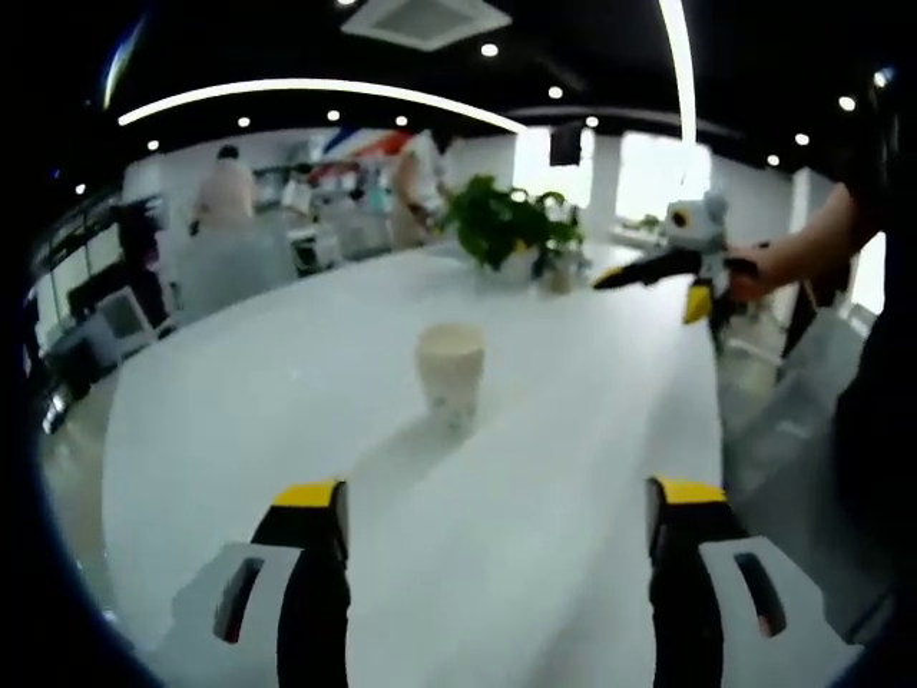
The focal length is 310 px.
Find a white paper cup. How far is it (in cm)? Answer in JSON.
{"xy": [450, 350], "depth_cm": 28.3}
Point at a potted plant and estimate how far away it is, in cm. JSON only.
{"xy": [502, 225], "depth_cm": 70.9}
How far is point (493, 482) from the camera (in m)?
0.285
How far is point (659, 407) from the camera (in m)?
0.389
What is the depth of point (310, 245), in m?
2.219
